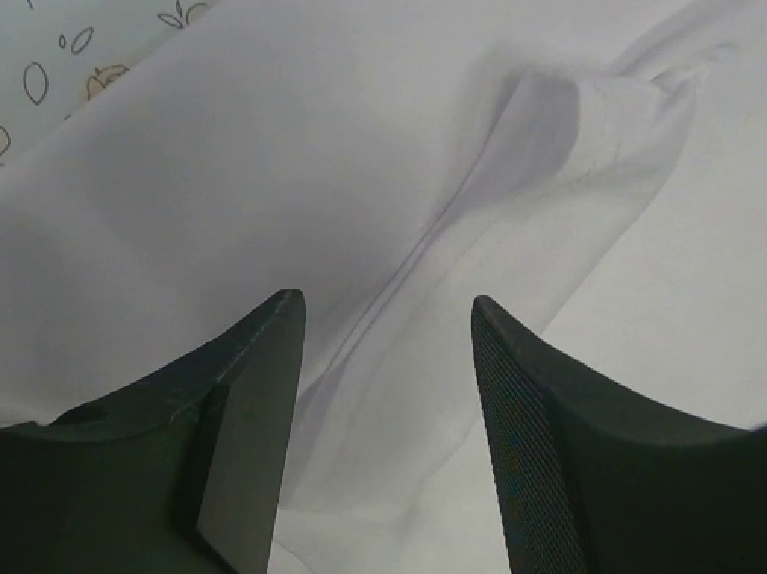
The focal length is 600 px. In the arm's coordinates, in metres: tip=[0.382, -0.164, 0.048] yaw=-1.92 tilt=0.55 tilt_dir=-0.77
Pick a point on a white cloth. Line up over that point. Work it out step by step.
White cloth: pixel (381, 137)
Spot straight below the gripper: (358, 256)
Gap right in the picture: about 0.007 m
Gap up in the picture: about 0.037 m
Picture right, in the arm's axes = (cos(yaw), sin(yaw)) = (cos(-1.92), sin(-1.92)) = (-0.342, -0.940)
Picture up, in the arm's axes = (-sin(yaw), cos(yaw)) = (0.940, -0.342)
Move = gap right * picture right + gap up * picture up = 0.007 * (-0.342, -0.940) + 0.037 * (0.940, -0.342) = (0.032, -0.019) m
New position = tip + move = (0.382, -0.164) + (0.032, -0.019) = (0.414, -0.183) m
Length of the move = sqrt(0.032^2 + (-0.019)^2) = 0.037 m
Lined up before the move (within 0.02 m)? 0.037 >= 0.02, so no
